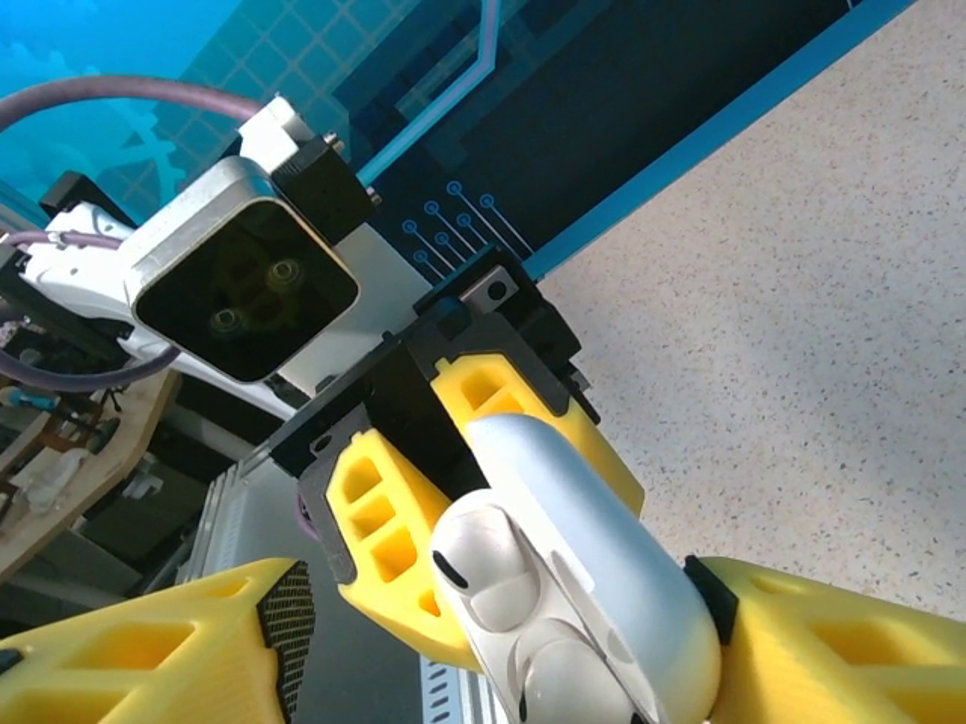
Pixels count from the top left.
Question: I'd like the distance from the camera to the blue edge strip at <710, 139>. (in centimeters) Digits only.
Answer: 66.1

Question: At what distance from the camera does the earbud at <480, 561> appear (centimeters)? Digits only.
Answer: 10.1

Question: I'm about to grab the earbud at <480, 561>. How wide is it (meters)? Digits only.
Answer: 0.014

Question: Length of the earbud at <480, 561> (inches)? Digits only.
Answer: 0.8

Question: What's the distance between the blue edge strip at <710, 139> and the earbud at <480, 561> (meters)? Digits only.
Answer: 0.680

